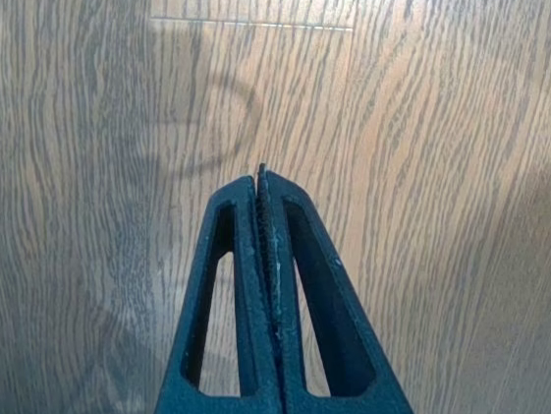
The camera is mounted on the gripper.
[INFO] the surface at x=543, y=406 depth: 0.54 meters
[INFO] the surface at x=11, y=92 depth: 0.40 meters
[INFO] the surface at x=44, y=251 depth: 0.44 meters
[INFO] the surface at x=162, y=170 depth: 0.43 meters
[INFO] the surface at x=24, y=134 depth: 0.41 meters
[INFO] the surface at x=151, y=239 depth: 0.45 meters
